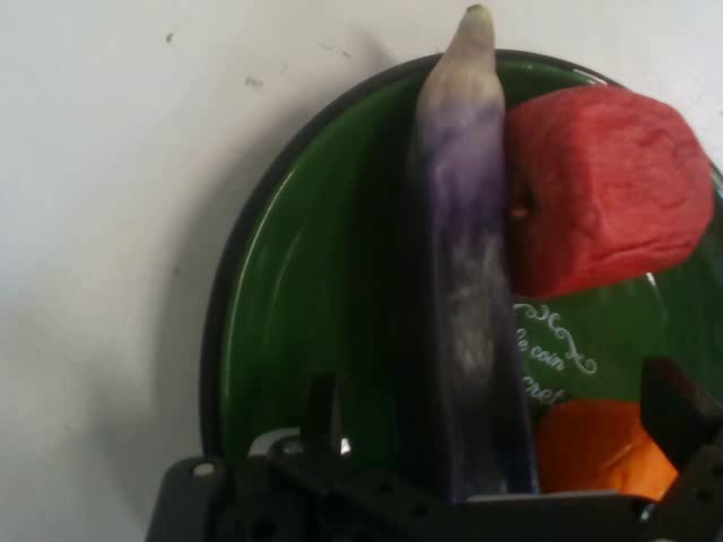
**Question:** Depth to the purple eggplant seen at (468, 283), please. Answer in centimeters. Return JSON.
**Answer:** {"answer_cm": 20.4}

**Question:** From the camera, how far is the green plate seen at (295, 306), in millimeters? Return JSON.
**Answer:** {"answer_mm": 216}

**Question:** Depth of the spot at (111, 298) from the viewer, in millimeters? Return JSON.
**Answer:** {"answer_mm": 204}

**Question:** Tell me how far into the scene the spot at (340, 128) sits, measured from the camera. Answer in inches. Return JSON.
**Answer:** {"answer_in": 8.3}

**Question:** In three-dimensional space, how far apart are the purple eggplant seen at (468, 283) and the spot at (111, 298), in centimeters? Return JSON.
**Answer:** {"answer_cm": 10.6}

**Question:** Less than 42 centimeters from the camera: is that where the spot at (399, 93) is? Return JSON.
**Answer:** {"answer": true}

